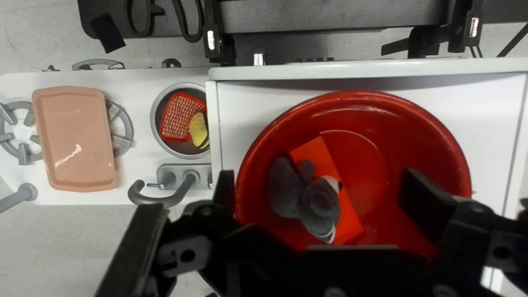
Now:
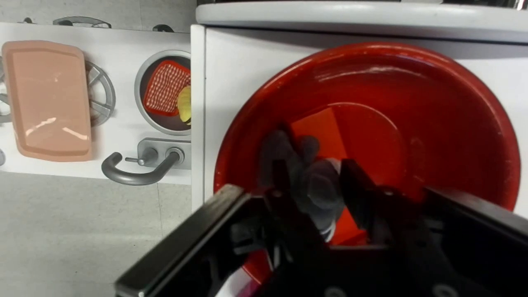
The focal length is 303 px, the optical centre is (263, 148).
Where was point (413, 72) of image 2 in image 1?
[378, 108]
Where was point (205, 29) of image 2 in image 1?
[216, 84]
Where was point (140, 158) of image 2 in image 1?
[160, 183]
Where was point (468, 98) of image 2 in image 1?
[422, 124]
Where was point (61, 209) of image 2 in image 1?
[85, 236]
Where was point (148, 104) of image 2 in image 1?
[164, 133]
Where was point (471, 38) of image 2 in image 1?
hidden
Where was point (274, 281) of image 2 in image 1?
on the gripper
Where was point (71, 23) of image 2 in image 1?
[89, 66]
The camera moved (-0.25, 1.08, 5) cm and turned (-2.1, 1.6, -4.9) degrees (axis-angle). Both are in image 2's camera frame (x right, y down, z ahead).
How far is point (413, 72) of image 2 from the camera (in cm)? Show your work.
Same point in image 1: (378, 108)
Lens distortion: small
With the camera's turn undone = (378, 108) rotated by (2.1, -1.6, 4.9) degrees = (372, 107)
Disparity in x = 372 - 413 = -41 px
Pixels from centre = 372 - 263 = 109 px
Depth = (focal length * move right - pixels from centre * move ahead) / disparity = (303 * (-0.25) - 109 * 5) / (-41) = (-75.75 - 545) / (-41) = -620.75 / (-41) = 15.1 cm
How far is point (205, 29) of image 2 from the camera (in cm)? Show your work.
Same point in image 1: (216, 84)
Lens distortion: small
With the camera's turn undone = (216, 84) rotated by (2.1, -1.6, 4.9) degrees = (213, 68)
Disparity in y = 68 - 29 = 39 px
Pixels from centre = 68 - 148 = -80 px
Depth = (focal length * move down - pixels from centre * move ahead) / disparity = (303 * 1.08 - (-80) * 5) / 39 = (327.24 - (-400)) / 39 = 727.24 / 39 = 18.6 cm
